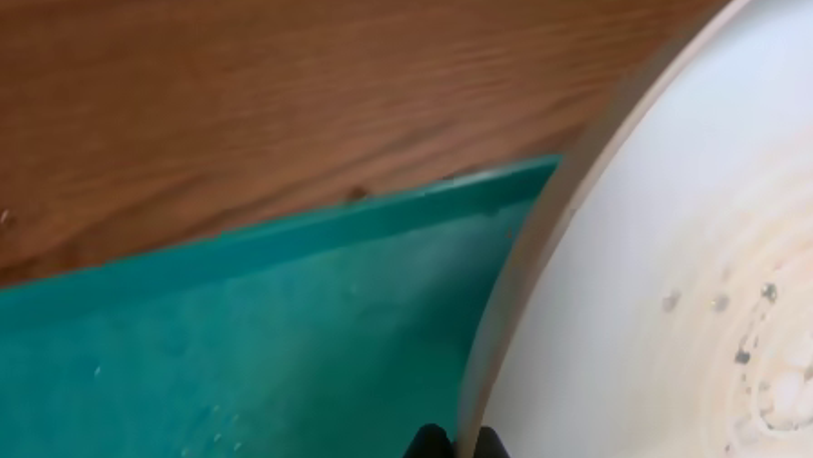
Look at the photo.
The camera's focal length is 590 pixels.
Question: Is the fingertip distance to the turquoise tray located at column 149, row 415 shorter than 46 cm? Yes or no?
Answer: Yes

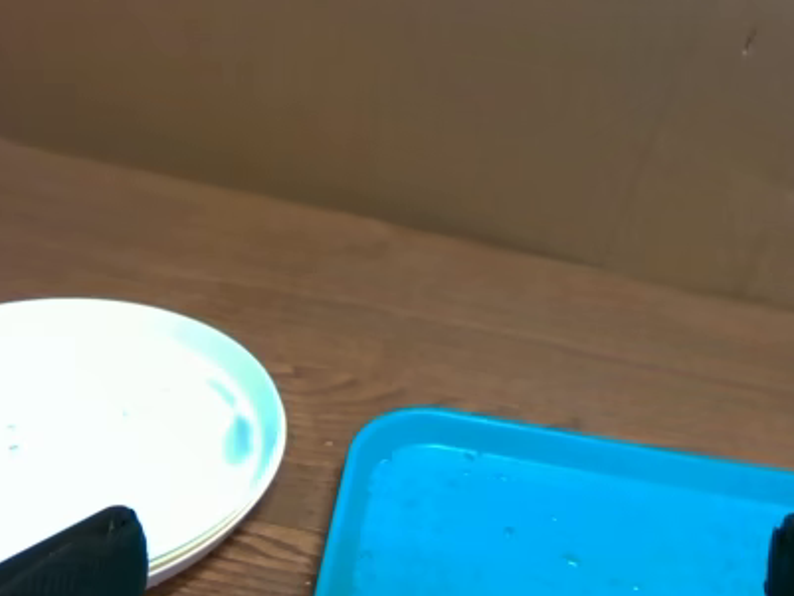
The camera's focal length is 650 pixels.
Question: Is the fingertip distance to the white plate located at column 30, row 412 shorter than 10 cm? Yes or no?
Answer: No

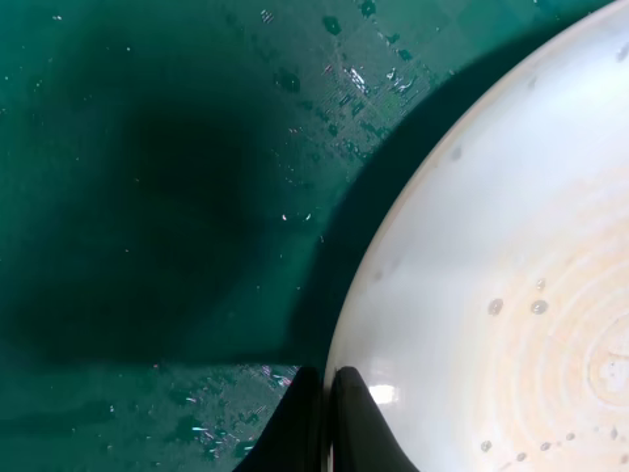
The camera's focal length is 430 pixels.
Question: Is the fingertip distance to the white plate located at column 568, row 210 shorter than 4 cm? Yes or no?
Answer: No

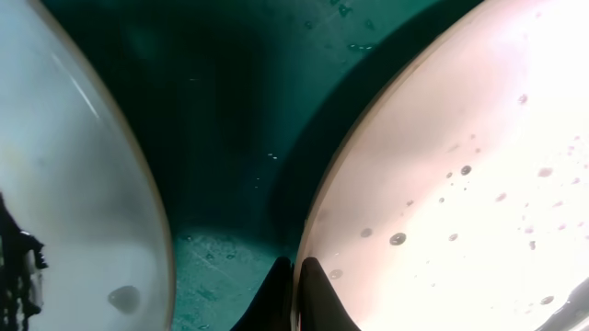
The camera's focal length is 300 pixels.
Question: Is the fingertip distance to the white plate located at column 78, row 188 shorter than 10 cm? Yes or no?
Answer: Yes

